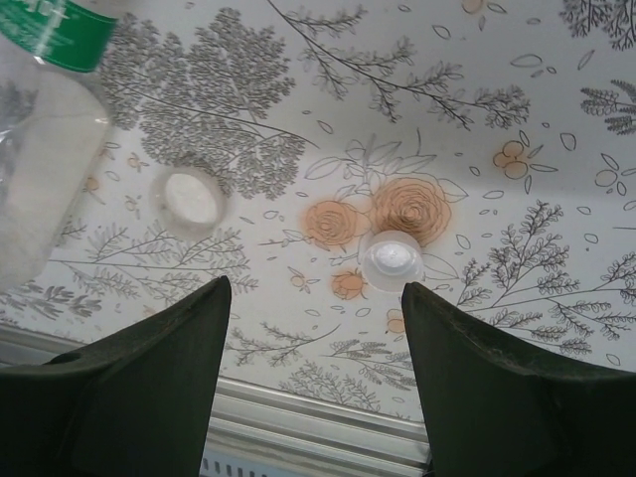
Operator: If the bottle at column 54, row 116 is pushed straight away from the white cap at column 392, row 260, which way does the bottle at column 54, row 116 slide in the image, right or left?
Robot: left
Operator: If paper is unrolled rightward across the image from beyond both, which of the white cap at column 392, row 260 or the bottle at column 54, row 116 vanishes under it first?
Robot: the bottle
